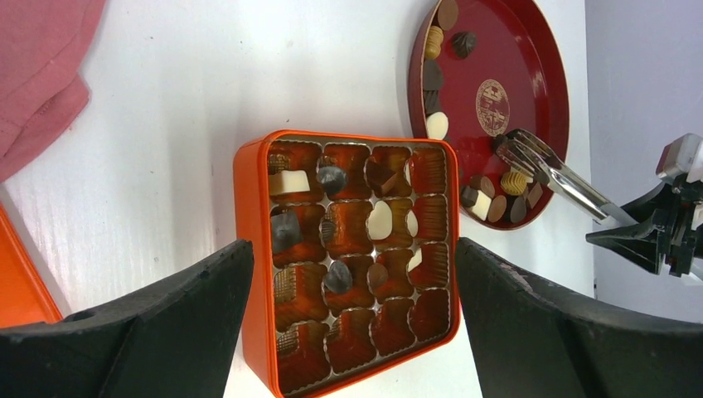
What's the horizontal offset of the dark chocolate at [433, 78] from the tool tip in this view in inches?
3.2 inches to the right
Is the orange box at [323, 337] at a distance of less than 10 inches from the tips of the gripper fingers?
yes
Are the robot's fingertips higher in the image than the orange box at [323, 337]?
yes
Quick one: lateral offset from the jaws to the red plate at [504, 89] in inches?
7.6 inches to the right
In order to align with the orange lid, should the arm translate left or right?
left
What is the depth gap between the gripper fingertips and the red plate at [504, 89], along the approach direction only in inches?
12.6 inches
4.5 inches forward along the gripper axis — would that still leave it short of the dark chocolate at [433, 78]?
yes
